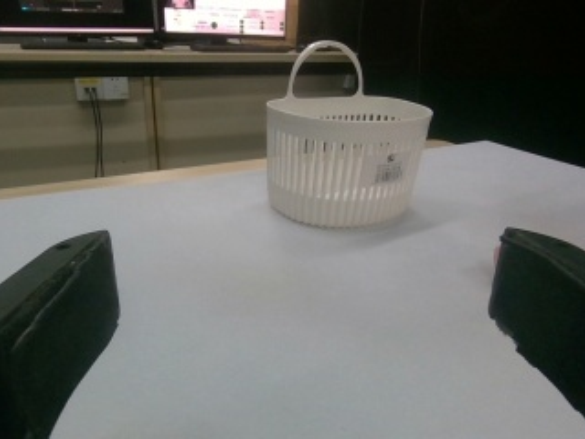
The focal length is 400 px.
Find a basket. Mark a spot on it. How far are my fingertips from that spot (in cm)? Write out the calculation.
Where the fingertips would meet: at (298, 245), depth ~ 11.4 cm
Basket: at (344, 141), depth ~ 32.2 cm
Ahead = object depth - fingertip depth = 32.2 - 11.4 = 20.8 cm
Right of the fingertips ~ 5.5 cm
Down from the fingertips ~ -7.0 cm
Total distance = sqrt(ahead**2 + right**2 + down**2) = sqrt(20.8**2 + 5.5**2 + (-7.0)**2) = 22.6 cm
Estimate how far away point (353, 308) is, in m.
0.264
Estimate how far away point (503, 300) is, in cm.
8.9
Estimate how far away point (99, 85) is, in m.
1.319
